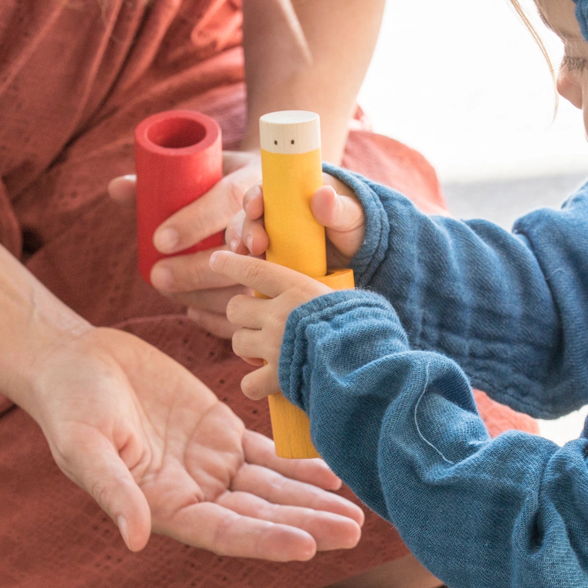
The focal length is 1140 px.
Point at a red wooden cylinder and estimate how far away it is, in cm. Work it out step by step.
Position in the image: (173, 174)
Endpoints: (149, 282), (187, 111)
Span in the image = √((187 − 149)² + (282 − 111)²) = 175 px
Actual span ≈ 8.7 cm
Distance = focal length × actual span ÷ span in the image = 1140 × 8.7 ÷ 175 = 56.7 cm
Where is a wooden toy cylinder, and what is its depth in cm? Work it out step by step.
Position in the image: (295, 237)
Endpoints: (292, 110), (297, 456)
Span in the image = √((297 − 292)² + (456 − 110)²) = 346 px
Actual span ≈ 14.4 cm
Distance = focal length × actual span ÷ span in the image = 1140 × 14.4 ÷ 346 = 47.4 cm
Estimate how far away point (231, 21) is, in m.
0.681
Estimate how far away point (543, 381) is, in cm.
55.1
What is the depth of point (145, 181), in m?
0.562
